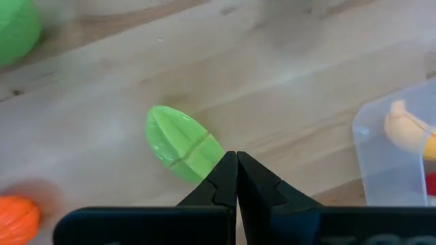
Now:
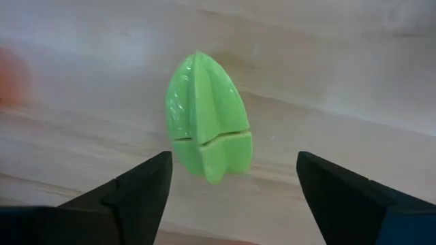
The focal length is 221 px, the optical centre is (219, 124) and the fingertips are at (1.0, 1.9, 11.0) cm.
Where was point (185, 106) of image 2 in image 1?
[162, 141]
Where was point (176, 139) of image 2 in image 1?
[170, 165]
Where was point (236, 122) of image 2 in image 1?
[196, 134]
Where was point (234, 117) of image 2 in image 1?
[194, 131]
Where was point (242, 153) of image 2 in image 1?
[214, 149]
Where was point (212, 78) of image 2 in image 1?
[168, 116]
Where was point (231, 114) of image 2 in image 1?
[190, 129]
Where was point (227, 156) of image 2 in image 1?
[205, 156]
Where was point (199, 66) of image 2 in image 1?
[156, 114]
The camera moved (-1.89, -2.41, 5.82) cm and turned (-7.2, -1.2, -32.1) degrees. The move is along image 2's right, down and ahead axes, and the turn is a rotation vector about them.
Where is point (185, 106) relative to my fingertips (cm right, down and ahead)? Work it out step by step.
In image 1: (162, 141)
Lens distortion: small
Corrected for the turn = (162, 141) rotated by (7.2, 1.2, 32.1) degrees = (174, 83)
Shift in y = 83 - 106 = -23 px
Pixels from centre = 83 - 124 = -41 px
Depth = (focal length × move down - pixels from centre × move ahead) / shift = (221 × (-2.41) - (-41) × 5.82) / (-23) = (-532.61 - (-238.62)) / (-23) = -293.99 / (-23) = 12.8 cm
Right of the camera = (x - centre x) × depth / focal length = (185 - 219) × 12.8 / 221 = -2.0 cm
Down from the camera = (y - centre y) × depth / focal length = (106 - 124) × 12.8 / 221 = -1.0 cm
Offset = (right, down, depth) - fingertips = (-2.0, -1.0, 12.8) - (1.0, 1.9, 11.0) = (-3.0, -2.9, 1.8) cm
Would closing now pinch that exact spot? no
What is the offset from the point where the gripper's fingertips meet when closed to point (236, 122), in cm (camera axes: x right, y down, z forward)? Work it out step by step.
In image 1: (196, 134)
Lens distortion: small
Corrected for the turn = (196, 134) rotated by (7.2, 1.2, 32.1) degrees = (206, 95)
Shift in x = 206 - 236 = -30 px
Pixels from centre = 206 - 219 = -13 px
Depth = (focal length × move right - pixels from centre × move ahead) / shift = (221 × (-1.89) - (-13) × 5.82) / (-30) = (-417.69 - (-75.66)) / (-30) = -342.03 / (-30) = 11.4 cm
Right of the camera = (x - centre x) × depth / focal length = (236 - 219) × 11.4 / 221 = 0.9 cm
Down from the camera = (y - centre y) × depth / focal length = (122 - 124) × 11.4 / 221 = -0.1 cm
Offset = (right, down, depth) - fingertips = (0.9, -0.1, 11.4) - (1.0, 1.9, 11.0) = (-0.1, -2.0, 0.4) cm
Would closing now pinch that exact spot? maybe
